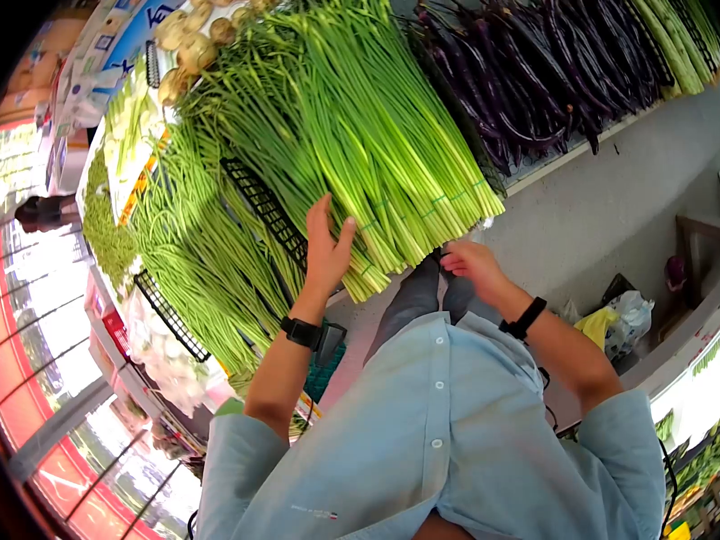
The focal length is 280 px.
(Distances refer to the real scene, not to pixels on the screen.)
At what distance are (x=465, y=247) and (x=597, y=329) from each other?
921 millimetres

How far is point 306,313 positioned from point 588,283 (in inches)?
56.87

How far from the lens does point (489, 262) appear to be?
42.1 centimetres

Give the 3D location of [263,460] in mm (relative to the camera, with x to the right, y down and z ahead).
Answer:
(-112, 207, 239)

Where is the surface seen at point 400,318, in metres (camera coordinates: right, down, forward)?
(0.100, 0.118, 0.669)

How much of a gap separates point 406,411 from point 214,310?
0.663 metres

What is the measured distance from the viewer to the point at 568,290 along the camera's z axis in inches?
45.58

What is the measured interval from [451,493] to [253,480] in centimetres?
18.8

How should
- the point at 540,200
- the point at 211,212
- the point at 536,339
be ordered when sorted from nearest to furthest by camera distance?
the point at 536,339 → the point at 211,212 → the point at 540,200

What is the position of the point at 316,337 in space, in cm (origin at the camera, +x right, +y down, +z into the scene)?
(-7.0, 10.6, 42.6)

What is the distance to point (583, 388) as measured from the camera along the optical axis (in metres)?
0.268

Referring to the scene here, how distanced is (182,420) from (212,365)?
115.6cm

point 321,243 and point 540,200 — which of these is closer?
point 321,243

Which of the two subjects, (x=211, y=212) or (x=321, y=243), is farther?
(x=211, y=212)

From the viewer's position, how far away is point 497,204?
48.4 centimetres

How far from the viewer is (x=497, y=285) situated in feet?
1.287

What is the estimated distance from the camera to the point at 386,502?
172 mm

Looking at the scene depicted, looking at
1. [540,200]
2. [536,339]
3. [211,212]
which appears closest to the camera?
[536,339]

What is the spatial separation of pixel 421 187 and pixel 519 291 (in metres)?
0.265

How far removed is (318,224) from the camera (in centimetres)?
42.5

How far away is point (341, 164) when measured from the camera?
484 mm

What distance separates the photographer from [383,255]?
0.506 metres

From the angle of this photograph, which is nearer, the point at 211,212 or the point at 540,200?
the point at 211,212
